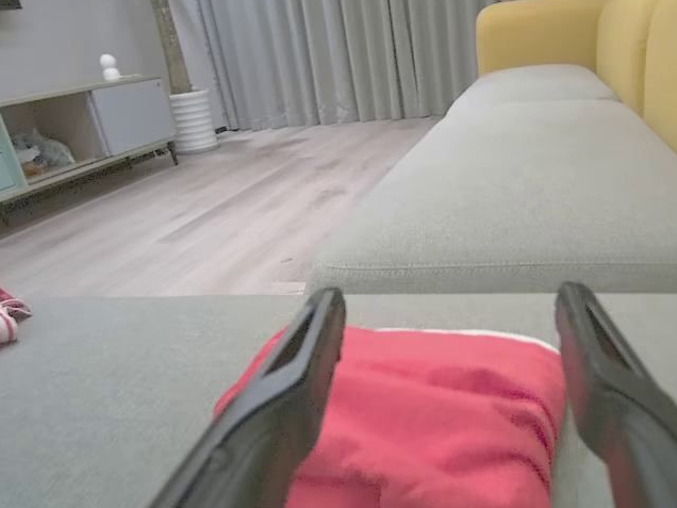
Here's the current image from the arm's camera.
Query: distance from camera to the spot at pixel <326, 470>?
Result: 216 mm
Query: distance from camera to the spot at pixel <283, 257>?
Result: 1646 mm
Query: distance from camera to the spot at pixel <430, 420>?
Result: 220 mm
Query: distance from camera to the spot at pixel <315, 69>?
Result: 3822 mm
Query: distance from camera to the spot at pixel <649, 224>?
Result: 570 mm
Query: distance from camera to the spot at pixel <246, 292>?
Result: 1468 mm
